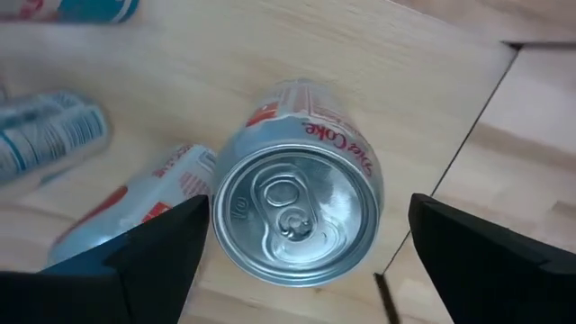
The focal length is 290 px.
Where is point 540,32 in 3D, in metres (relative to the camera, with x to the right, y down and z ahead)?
(0.197, -0.102, 0.226)

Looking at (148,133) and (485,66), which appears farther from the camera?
(148,133)

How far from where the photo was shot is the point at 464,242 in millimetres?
81

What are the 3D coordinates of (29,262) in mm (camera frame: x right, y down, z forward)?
(-307, 118, 344)

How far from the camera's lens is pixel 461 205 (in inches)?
11.14

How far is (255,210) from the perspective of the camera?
10.7 cm

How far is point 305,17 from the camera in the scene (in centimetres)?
18.8

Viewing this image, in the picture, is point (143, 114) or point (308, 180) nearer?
point (308, 180)

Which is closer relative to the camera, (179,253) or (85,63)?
(179,253)

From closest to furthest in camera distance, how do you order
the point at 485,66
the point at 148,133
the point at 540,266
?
1. the point at 540,266
2. the point at 485,66
3. the point at 148,133

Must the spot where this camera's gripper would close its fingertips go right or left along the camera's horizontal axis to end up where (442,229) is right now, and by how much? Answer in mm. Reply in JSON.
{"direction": "right", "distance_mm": 38}

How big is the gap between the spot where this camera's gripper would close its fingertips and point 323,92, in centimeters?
11.2

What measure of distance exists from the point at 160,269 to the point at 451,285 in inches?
3.23

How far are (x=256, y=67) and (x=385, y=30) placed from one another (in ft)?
0.289

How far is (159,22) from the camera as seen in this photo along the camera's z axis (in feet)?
0.639

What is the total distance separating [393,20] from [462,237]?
0.499ft

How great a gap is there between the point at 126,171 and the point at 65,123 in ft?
0.227

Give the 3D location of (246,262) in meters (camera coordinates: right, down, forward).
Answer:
(-0.015, 0.037, 0.108)

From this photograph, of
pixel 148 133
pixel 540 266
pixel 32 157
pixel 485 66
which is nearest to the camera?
pixel 540 266

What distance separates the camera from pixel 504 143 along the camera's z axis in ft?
0.845

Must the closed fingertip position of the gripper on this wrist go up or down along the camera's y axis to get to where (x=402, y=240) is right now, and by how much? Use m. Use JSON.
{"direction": "down", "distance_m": 0.047}

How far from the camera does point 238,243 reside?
0.352 ft

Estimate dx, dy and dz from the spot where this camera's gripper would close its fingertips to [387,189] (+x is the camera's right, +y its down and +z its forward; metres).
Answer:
(0.068, 0.002, 0.119)

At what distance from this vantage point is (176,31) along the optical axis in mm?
196

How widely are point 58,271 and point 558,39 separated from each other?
32.8cm

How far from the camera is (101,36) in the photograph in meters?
0.200

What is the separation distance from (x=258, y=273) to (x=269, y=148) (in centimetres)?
4.8
